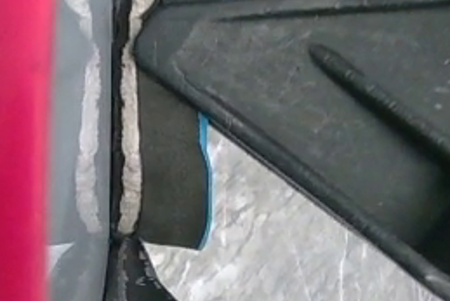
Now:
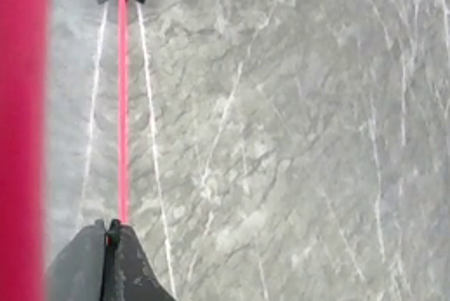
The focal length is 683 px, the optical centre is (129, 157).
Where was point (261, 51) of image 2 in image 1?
hidden
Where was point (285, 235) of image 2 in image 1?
[255, 290]
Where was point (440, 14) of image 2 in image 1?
hidden
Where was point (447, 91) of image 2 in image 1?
hidden
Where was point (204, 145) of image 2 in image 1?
hidden
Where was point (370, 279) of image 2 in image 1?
out of view
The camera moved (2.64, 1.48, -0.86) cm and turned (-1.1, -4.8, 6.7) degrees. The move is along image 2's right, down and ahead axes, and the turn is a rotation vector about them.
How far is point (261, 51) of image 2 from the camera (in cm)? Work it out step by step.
Match in image 1: hidden, so can't triangulate
Depth: about 46.8 cm
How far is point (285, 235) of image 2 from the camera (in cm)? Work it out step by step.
Match in image 1: (255, 290)
Lens distortion: small
Without the rotation = (255, 290) rotated by (1.1, 4.8, -6.7) degrees = (329, 260)
Parallax in x = 329 - 285 = 44 px
Pixels from centre = 329 - 129 = 200 px
Depth = (focal length * move right - pixels from centre * move ahead) / parallax = (683 * 2.64 - 200 * (-0.86)) / 44 = (1803.12 - (-172)) / 44 = 1975.12 / 44 = 44.9 cm
